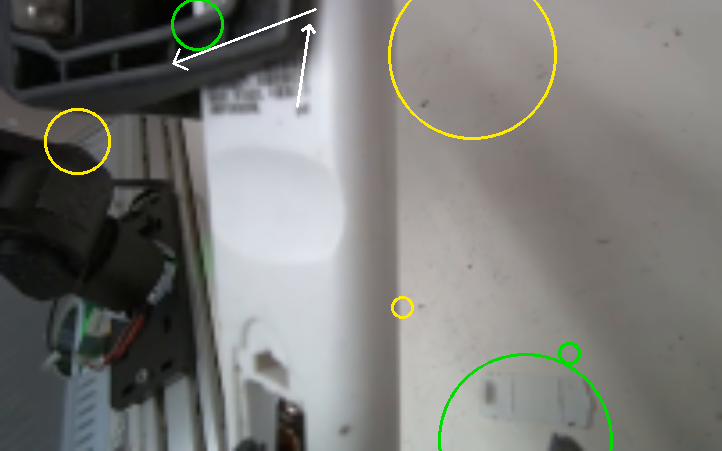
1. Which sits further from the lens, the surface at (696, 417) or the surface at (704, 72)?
the surface at (704, 72)
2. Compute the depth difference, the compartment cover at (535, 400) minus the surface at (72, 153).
-0.086 m
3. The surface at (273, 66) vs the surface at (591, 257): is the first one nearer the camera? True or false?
true
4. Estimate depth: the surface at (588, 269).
0.256 m
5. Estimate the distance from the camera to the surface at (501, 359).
0.254 m
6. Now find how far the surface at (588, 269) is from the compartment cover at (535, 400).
0.085 m
